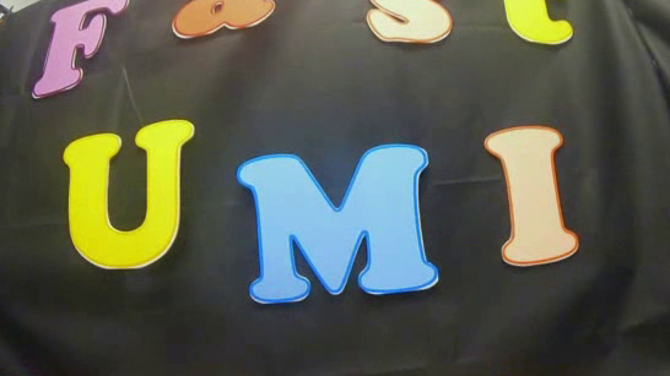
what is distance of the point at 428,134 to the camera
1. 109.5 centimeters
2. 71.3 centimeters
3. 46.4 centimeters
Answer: 2.
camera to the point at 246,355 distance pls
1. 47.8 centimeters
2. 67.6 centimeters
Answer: 2.
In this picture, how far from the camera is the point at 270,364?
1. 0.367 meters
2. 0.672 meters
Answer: 2.
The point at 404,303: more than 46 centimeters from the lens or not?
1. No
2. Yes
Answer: 2.
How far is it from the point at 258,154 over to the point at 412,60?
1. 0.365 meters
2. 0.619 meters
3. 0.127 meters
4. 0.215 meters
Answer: 1.
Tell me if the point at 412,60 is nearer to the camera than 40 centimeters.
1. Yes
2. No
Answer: 2.
